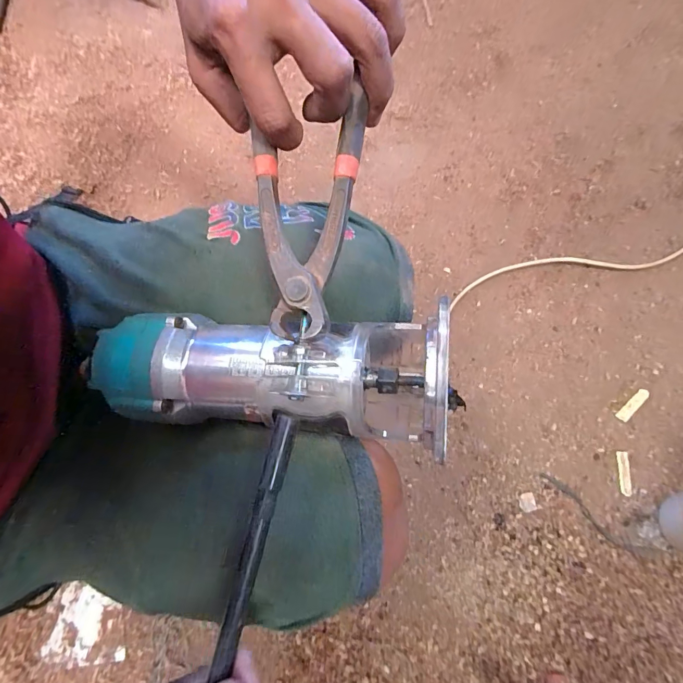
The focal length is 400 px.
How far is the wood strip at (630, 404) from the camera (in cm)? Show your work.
Opposite edges: (648, 390), (619, 420)
Physical size ~ 6.2 cm
Size in pixels = sqrt((648 - 619)**2 + (420 - 390)**2) = 42 px
Depth = focal length * physical size / size in pixels = 400 * 6.2 / 42 = 59.0 cm
